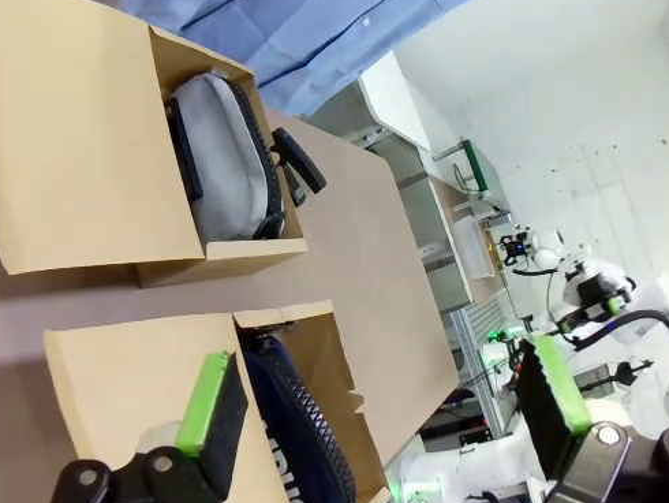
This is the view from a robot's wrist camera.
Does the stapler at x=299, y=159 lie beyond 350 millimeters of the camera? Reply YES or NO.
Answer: YES
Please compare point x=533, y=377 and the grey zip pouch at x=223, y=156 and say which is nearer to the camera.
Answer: point x=533, y=377
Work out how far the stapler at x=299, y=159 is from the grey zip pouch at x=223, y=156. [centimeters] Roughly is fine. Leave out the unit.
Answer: 26
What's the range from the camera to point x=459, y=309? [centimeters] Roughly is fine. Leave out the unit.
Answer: 217
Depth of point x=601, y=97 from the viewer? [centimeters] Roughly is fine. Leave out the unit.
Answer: 309
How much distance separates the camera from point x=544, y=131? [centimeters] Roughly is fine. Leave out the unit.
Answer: 327
